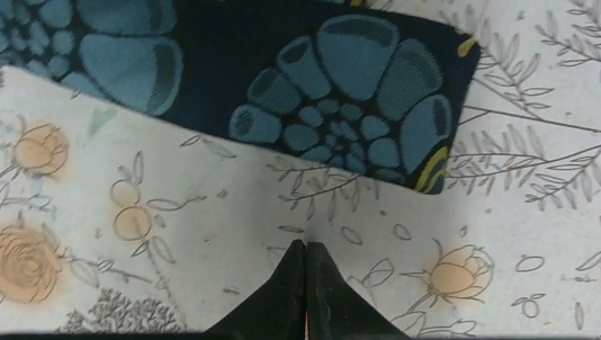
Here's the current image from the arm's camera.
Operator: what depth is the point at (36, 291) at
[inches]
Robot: Around 6.5 inches
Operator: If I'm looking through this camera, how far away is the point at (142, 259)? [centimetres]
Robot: Around 15.9 centimetres
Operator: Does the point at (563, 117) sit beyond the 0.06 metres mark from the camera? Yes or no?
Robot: Yes
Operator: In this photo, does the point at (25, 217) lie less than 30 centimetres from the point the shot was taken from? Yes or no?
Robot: Yes
